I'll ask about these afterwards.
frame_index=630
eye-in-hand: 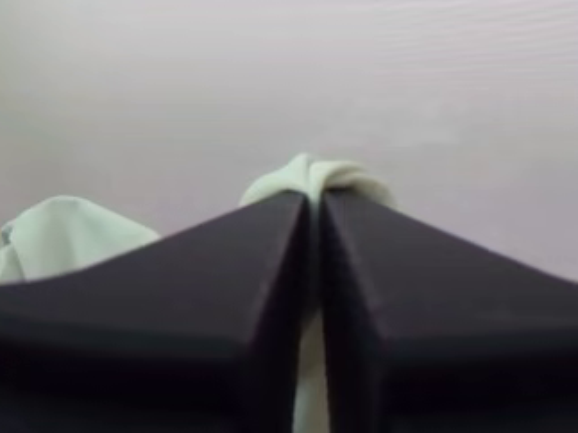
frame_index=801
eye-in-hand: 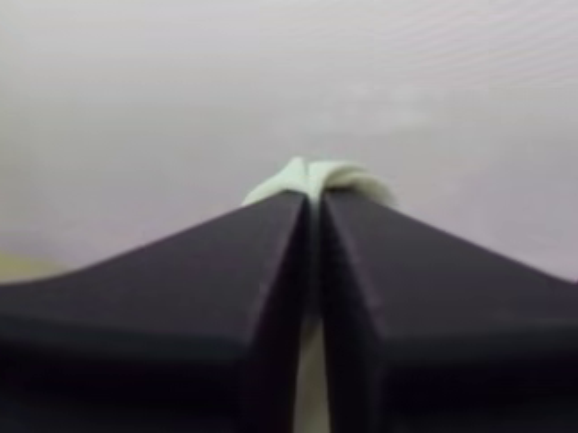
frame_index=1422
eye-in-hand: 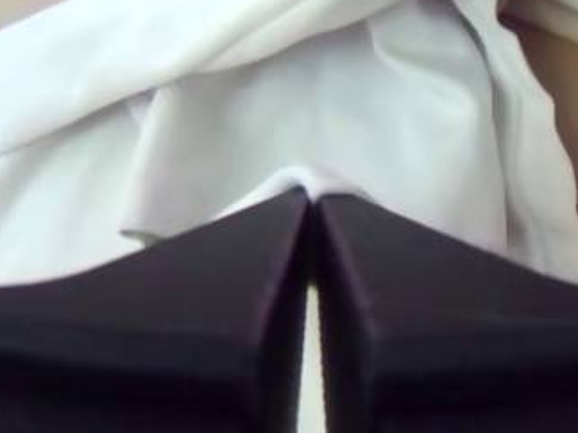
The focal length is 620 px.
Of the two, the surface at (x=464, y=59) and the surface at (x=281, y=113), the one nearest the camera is the surface at (x=464, y=59).
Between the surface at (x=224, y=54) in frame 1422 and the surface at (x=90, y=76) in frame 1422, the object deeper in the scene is the surface at (x=90, y=76) in frame 1422.
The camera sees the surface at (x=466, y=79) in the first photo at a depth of 50 cm.
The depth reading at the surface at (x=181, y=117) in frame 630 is 64 cm.
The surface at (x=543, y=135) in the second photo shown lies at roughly 48 cm from the camera.
